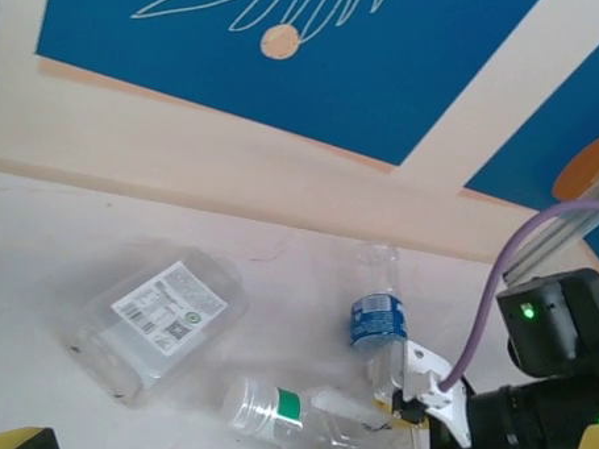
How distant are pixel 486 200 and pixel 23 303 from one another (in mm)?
621

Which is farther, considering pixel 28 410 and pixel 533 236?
pixel 533 236

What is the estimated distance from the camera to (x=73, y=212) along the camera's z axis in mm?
506

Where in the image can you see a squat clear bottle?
[157,319]

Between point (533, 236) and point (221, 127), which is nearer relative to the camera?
point (221, 127)

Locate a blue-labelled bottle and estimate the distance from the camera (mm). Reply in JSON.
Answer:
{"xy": [378, 319], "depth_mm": 546}

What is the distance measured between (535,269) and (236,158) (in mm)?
609

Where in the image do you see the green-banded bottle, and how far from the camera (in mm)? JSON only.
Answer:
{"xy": [281, 410], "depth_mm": 409}

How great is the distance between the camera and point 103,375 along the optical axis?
1.297 feet

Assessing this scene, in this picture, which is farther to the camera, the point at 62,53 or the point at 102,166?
the point at 102,166

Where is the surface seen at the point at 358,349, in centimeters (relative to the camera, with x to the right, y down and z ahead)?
(6.4, 13.5, 55.1)

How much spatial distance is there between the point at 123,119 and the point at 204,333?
8.82 inches

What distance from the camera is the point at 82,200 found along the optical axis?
0.522m

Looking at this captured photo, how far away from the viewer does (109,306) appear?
393 millimetres

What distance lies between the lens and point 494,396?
36.6 centimetres

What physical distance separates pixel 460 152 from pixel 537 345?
37.9cm

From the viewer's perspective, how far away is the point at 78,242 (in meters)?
0.483

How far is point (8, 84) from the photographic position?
446 millimetres

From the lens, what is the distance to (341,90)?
1.797 ft

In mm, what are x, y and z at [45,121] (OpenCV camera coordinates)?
(-231, -93, 480)
